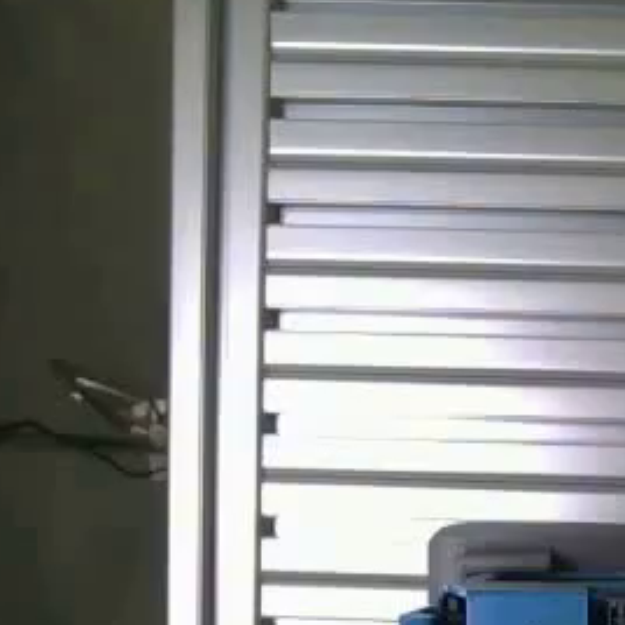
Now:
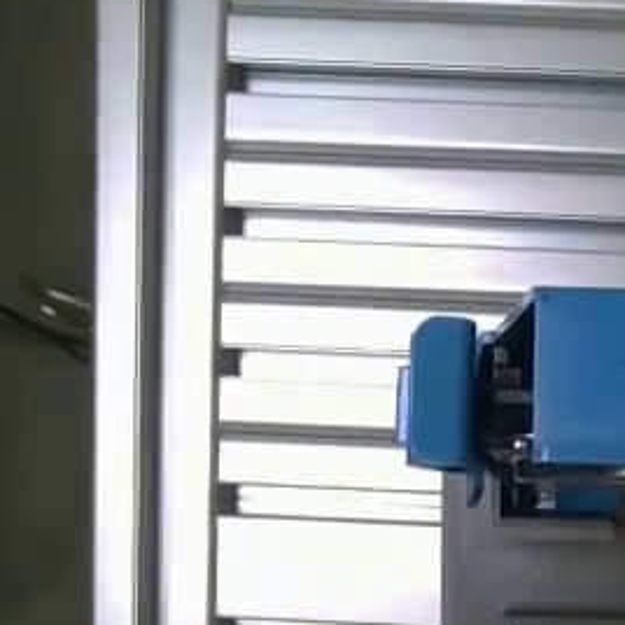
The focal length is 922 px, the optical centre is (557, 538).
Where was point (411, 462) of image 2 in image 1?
out of view
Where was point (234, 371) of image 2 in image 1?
[271, 533]
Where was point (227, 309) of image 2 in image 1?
[266, 487]
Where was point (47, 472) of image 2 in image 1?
[73, 540]
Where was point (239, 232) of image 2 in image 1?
[275, 430]
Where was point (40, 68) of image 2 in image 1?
[68, 174]
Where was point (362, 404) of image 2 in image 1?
[368, 557]
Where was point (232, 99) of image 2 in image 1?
[269, 334]
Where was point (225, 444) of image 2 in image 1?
[265, 587]
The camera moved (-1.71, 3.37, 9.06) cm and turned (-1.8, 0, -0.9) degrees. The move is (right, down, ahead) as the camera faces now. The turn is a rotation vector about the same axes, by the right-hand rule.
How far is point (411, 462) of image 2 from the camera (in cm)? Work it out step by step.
Same point in image 1: out of view, so can't triangulate
Estimated depth: about 10.7 cm
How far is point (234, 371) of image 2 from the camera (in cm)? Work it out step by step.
Same point in image 1: (271, 533)
Lens distortion: small
Corrected for the turn = (271, 533) rotated by (1.8, 0, 0.9) degrees = (271, 500)
Shift in y = 500 - 371 = 129 px
Pixels from centre = 500 - 538 = -38 px
Depth = (focal length * move down - pixels from centre * move ahead) / shift = (922 * 3.37 - (-38) * 9.06) / 129 = (3107.14 - (-344.28)) / 129 = 3451.42 / 129 = 26.8 cm
